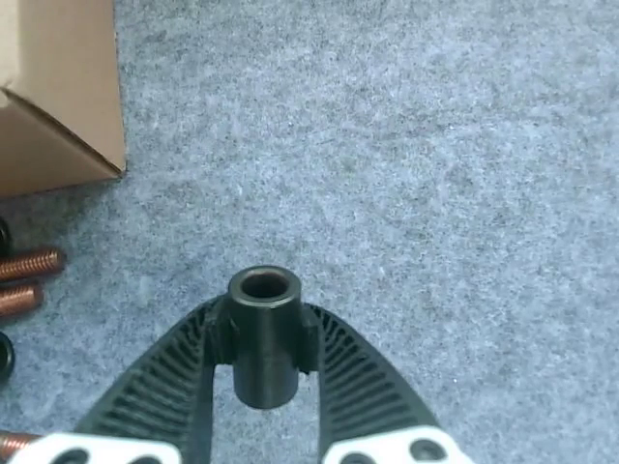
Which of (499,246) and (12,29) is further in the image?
(499,246)

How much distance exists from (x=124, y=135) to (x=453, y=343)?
6.27 inches

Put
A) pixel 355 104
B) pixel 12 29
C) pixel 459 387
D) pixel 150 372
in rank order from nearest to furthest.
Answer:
pixel 150 372 → pixel 12 29 → pixel 459 387 → pixel 355 104

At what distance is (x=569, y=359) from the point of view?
0.517 ft

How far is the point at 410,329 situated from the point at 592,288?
69 millimetres

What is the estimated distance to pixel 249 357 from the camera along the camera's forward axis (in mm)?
114

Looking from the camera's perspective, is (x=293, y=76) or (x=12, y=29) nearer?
(x=12, y=29)

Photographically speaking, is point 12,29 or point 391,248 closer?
point 12,29

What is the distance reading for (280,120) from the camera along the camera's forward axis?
0.608 ft

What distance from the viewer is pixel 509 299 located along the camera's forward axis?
16.3 centimetres

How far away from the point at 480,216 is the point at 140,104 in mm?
151

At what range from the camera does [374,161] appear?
17.9 cm

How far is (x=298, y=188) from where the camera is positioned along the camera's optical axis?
178mm

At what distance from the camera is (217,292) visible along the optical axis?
0.171 meters

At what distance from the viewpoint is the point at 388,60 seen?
7.41 inches

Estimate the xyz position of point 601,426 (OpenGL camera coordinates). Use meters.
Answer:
(0.099, -0.068, -0.152)

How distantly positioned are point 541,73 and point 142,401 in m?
0.188

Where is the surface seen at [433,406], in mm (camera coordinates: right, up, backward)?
(42, -63, -157)

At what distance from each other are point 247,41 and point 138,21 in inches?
2.06

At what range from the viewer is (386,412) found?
8.6 cm

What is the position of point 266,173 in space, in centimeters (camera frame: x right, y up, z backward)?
(-2.1, 2.4, -18.0)

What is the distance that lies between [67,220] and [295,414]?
12.2cm

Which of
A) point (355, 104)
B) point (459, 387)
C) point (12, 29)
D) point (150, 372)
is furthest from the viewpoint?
point (355, 104)
